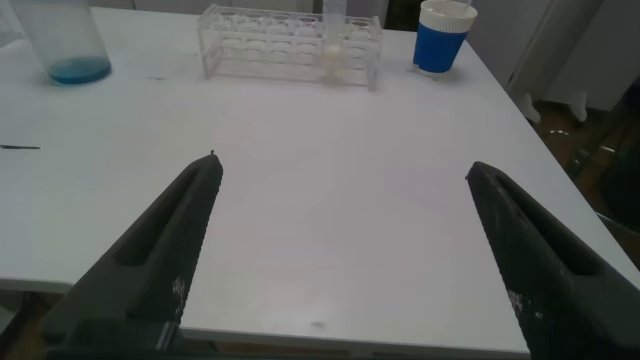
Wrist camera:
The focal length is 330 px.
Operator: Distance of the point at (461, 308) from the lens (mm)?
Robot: I'd estimate 232 millimetres.
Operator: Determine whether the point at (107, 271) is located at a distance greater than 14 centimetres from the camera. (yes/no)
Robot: no
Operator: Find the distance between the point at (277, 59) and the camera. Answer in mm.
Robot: Its depth is about 453 millimetres.
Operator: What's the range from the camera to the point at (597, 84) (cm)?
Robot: The camera is 166.1 centimetres from the point at (597, 84).
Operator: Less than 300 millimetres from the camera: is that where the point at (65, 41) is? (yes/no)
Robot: no
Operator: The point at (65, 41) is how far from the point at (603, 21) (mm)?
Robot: Roughly 2039 millimetres.
